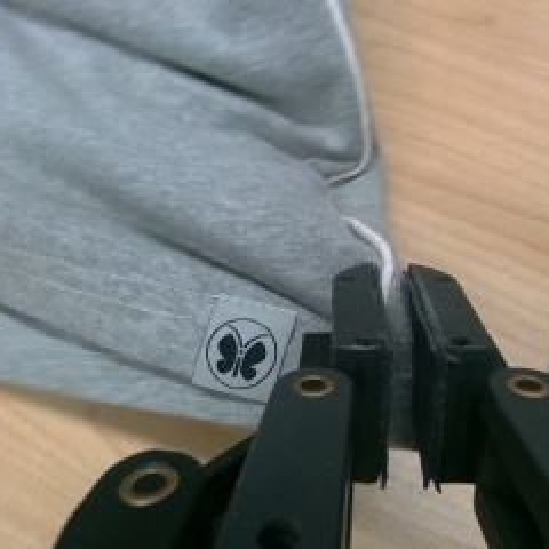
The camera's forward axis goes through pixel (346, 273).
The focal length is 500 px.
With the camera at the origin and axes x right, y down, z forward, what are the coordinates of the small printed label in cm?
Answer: (-2.5, 1.4, 13.4)
